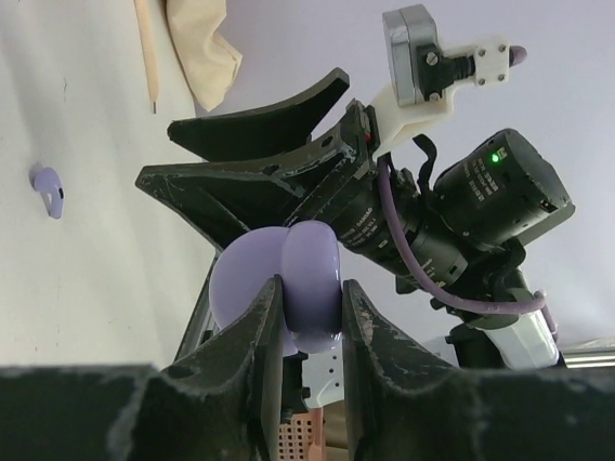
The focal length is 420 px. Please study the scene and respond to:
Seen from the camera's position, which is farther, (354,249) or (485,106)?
(485,106)

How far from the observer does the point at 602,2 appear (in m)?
0.650

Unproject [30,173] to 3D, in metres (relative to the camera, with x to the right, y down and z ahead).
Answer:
(-0.162, -0.033, 0.249)

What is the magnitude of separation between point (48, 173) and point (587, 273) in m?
0.938

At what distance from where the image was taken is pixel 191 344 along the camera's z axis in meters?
0.548

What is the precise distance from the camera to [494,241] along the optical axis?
0.254 m

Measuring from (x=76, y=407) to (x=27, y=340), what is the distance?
0.253 m

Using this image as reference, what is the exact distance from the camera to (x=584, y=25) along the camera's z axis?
663mm

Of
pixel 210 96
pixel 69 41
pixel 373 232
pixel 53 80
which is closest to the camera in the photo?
pixel 373 232

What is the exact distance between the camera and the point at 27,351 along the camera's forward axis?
0.238 meters

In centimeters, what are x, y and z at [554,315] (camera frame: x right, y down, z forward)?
(52.5, 18.0, 87.5)

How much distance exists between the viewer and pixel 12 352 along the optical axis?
226 millimetres

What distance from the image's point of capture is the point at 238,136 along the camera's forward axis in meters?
0.280

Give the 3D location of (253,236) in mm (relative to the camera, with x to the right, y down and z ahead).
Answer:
(-21, 2, 166)

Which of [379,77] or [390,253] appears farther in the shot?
[379,77]

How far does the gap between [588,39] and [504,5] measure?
0.156 m

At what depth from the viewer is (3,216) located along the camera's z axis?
0.225 m

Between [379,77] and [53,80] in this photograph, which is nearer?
[53,80]

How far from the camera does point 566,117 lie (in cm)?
71.8

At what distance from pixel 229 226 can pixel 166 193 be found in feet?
0.128

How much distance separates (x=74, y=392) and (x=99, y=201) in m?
0.332

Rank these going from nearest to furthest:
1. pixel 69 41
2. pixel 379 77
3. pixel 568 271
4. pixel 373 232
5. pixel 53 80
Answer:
1. pixel 373 232
2. pixel 53 80
3. pixel 69 41
4. pixel 379 77
5. pixel 568 271

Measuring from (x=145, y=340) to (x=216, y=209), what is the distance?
0.767 ft
